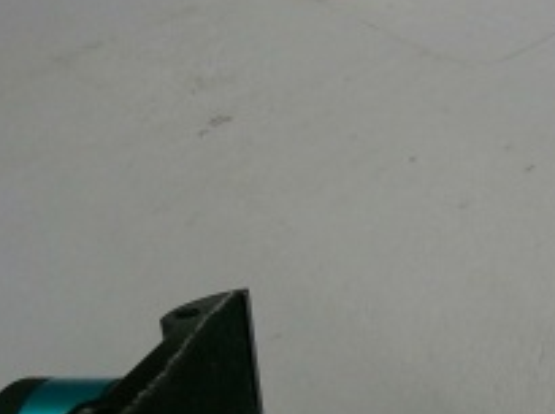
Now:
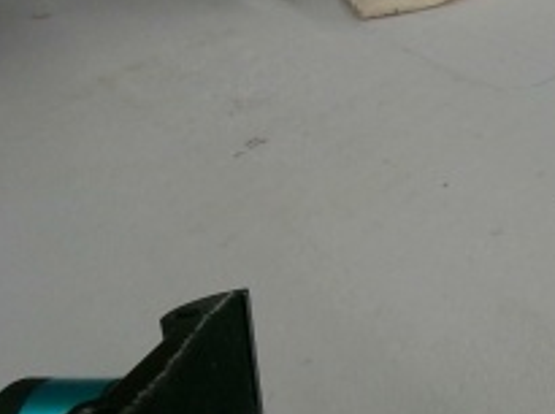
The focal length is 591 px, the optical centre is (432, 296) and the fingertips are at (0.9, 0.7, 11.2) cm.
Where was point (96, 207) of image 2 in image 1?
[56, 188]
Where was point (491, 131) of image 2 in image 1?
[458, 105]
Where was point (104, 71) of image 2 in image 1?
[60, 50]
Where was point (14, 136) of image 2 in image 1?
out of view
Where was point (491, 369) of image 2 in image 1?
[460, 338]
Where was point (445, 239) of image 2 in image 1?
[413, 212]
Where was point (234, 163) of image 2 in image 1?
[199, 142]
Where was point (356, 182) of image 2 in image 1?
[322, 158]
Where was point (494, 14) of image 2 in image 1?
out of view
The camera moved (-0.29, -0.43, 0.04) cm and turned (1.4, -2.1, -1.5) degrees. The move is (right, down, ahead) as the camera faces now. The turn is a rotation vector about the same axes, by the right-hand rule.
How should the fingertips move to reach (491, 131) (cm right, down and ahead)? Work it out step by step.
In image 1: (458, 105)
Lens distortion: small
With the camera's turn undone = (458, 105) rotated by (-1.4, 2.1, 1.5) degrees = (484, 121)
Parallax in y = 121 - 131 = -10 px
Pixels from centre = 121 - 296 = -175 px
Depth = (focal length × move down - pixels from centre × move ahead) / parallax = (591 × (-0.43) - (-175) × 0.04) / (-10) = (-254.13 - (-7)) / (-10) = -247.13 / (-10) = 24.7 cm
Right of the camera = (x - centre x) × depth / focal length = (491 - 432) × 24.7 / 591 = 2.5 cm
Down from the camera = (y - centre y) × depth / focal length = (131 - 296) × 24.7 / 591 = -6.9 cm
From the fingertips = (right, down, depth) - fingertips = (2.5, -6.9, 24.7) - (0.9, 0.7, 11.2) = (1.6, -7.6, 13.5) cm
Between the fingers? no
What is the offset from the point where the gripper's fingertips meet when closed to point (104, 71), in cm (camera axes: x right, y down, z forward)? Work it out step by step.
In image 1: (60, 50)
Lens distortion: small
With the camera's turn undone = (60, 50) rotated by (-1.4, 2.1, 1.5) degrees = (99, 63)
Parallax in y = 63 - 71 = -8 px, too small to triangulate
Estimated depth ≈ 28.2 cm
Right of the camera ≈ -15.8 cm
Down from the camera ≈ -10.9 cm
From the fingertips = (right, down, depth) - fingertips = (-15.8, -10.9, 28.2) - (0.9, 0.7, 11.2) = (-16.7, -11.6, 17.0) cm
Between the fingers? no
